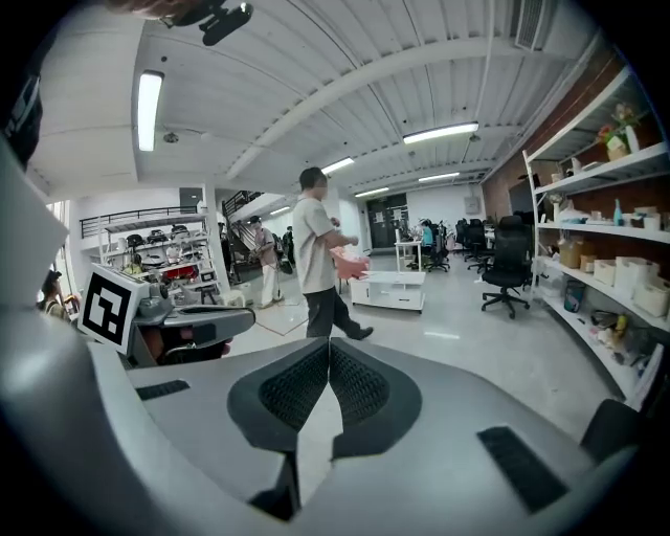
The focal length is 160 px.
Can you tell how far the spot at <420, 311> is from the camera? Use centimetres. About 183.8 centimetres from the camera.
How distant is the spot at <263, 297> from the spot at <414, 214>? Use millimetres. ~5505 millimetres
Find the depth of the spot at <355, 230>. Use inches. About 227.9 inches from the camera.
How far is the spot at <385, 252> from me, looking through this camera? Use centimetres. 567.3 centimetres from the camera.
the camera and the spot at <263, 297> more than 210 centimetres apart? yes
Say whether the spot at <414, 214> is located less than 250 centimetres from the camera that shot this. no
